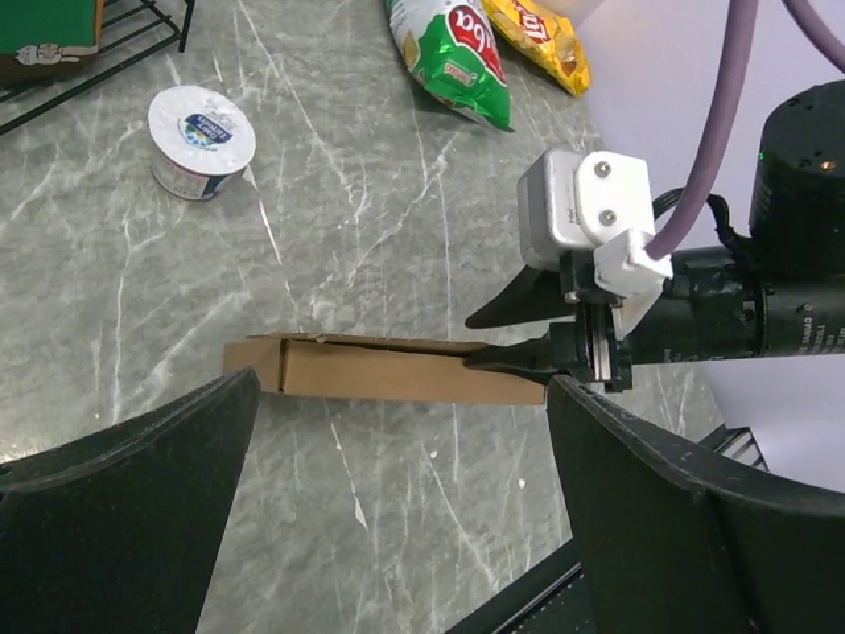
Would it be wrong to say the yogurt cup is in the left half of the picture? no
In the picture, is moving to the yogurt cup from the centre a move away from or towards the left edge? towards
